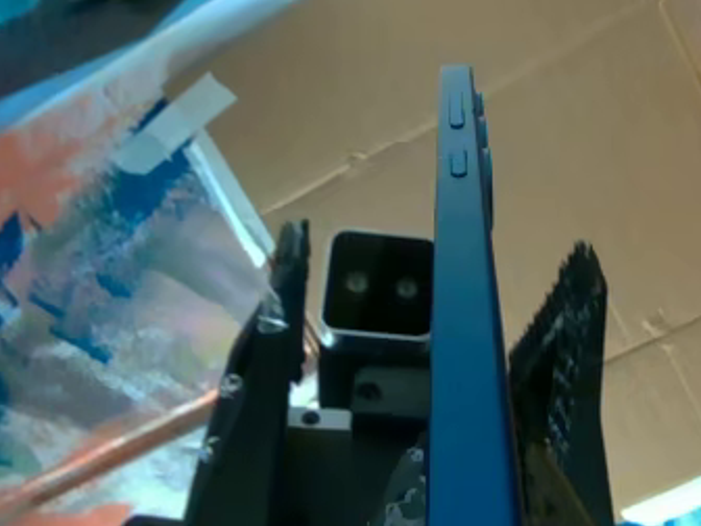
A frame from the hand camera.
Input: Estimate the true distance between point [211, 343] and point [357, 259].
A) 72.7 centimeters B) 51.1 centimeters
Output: A)
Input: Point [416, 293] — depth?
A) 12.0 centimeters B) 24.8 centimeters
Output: B)
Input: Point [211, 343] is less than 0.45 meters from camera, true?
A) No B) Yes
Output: A)
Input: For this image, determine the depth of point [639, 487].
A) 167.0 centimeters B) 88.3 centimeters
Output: B)
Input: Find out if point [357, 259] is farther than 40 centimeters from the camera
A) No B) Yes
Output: A)
